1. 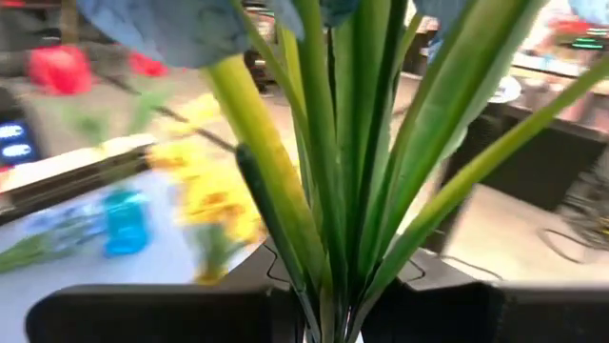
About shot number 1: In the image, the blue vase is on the left.
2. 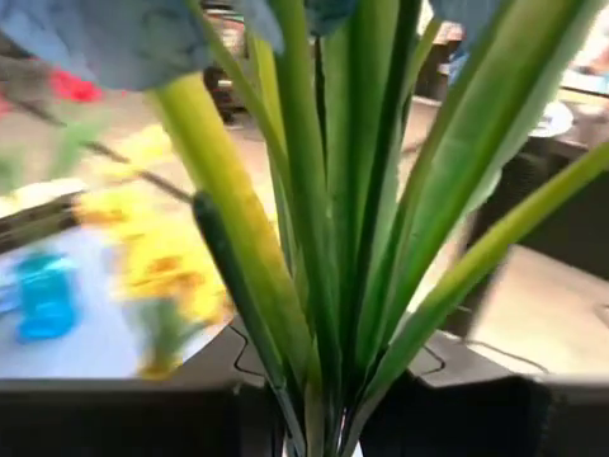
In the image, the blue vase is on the left.
